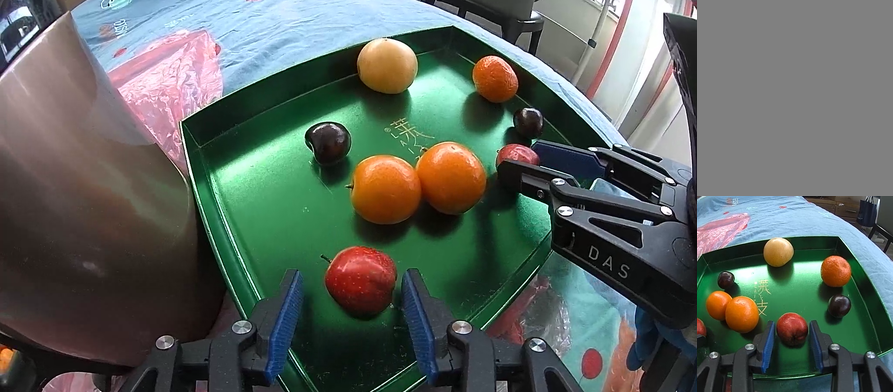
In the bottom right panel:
teleop here, will the pale yellow fruit at (x=778, y=252) fit between the pads at 100 millimetres open? Yes
i need the depth for the dark plum at (x=726, y=280)
(Unit: mm) Roughly 167 millimetres
